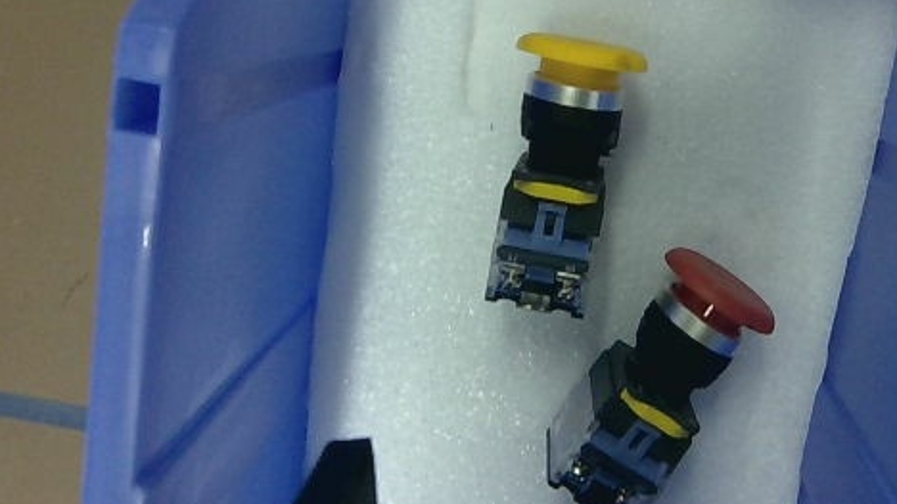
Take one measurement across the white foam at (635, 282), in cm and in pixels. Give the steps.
Physical size ~ 17.2 cm
Edge pixels: (330, 231), (833, 315)
Size in the image = sqrt((833 - 330)**2 + (315 - 231)**2) = 510 px
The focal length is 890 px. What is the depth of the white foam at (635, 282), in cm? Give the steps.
Distance = focal length * physical size / size in the image = 890 * 17.2 / 510 = 30.0 cm
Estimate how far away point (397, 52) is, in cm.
29.0
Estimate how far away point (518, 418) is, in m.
0.311
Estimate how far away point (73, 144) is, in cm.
32.2
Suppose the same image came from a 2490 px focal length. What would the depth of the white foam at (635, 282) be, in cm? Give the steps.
Distance = focal length * physical size / size in the image = 2490 * 17.2 / 510 = 84.0 cm
